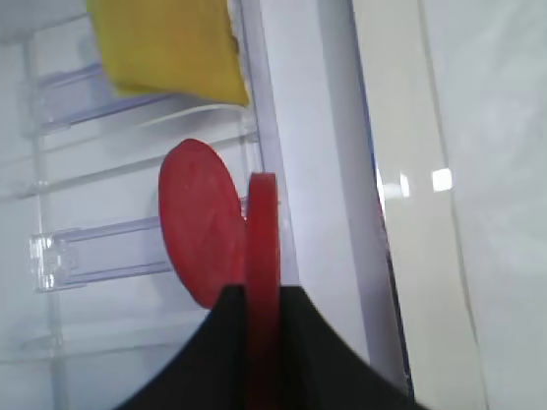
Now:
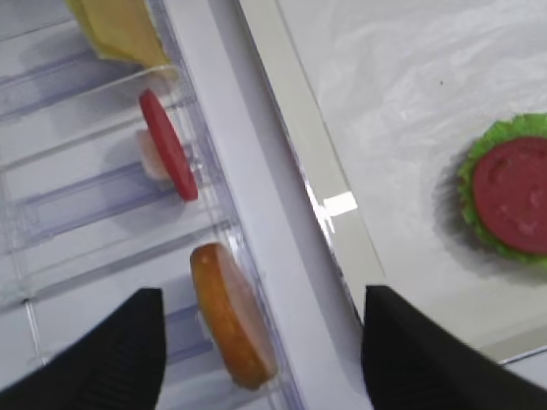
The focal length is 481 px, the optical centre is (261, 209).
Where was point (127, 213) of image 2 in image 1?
[168, 275]
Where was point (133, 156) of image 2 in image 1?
hidden
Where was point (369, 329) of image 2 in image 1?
on the gripper
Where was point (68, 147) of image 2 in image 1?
[115, 175]
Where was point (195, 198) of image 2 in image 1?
hidden
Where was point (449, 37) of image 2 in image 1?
out of view
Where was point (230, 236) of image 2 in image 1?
hidden
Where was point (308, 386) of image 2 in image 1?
out of view
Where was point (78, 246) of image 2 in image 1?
[111, 302]
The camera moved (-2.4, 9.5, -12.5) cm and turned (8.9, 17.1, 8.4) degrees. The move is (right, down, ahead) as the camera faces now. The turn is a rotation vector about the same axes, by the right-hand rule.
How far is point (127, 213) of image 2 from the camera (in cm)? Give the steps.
Same point in image 1: (168, 275)
Lens distortion: small
Without the rotation = (168, 275) rotated by (-8.9, -17.1, -8.4) degrees = (17, 392)
Disparity in y = 392 − 213 = 179 px
Pixels from centre = 392 − 209 = 183 px
Depth = (focal length × move down − pixels from centre × move ahead) / disparity = (481 × 9.5 − 183 × (-12.5)) / 179 = (4569.5 − (-2287.5)) / 179 = 6857 / 179 = 38.3 cm
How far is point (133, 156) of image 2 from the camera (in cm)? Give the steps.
Same point in image 1: hidden, so can't triangulate
Estimated depth ≈ 39.1 cm
